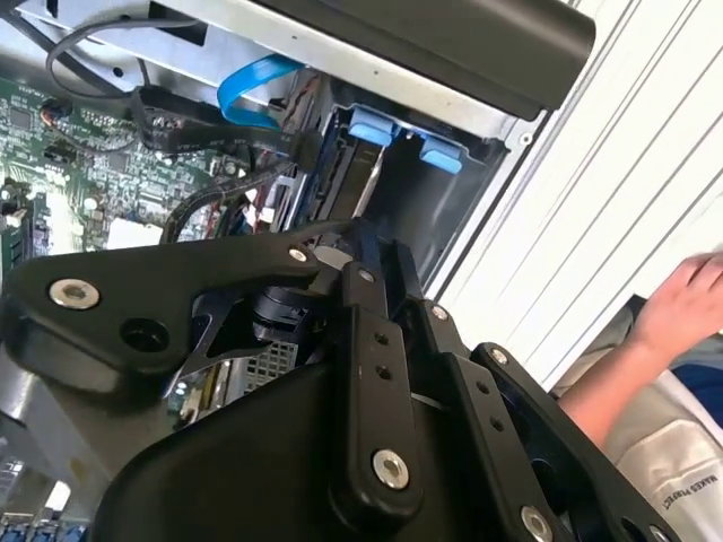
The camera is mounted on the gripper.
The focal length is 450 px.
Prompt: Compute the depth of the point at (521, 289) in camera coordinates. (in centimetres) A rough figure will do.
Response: 42 centimetres

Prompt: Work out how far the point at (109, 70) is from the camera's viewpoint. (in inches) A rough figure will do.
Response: 11 inches

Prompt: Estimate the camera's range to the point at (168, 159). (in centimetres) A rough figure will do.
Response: 30 centimetres

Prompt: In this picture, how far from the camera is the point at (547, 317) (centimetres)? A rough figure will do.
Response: 45 centimetres

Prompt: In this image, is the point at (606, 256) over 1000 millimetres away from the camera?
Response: no

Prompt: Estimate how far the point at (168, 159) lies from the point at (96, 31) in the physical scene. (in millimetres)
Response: 115 millimetres

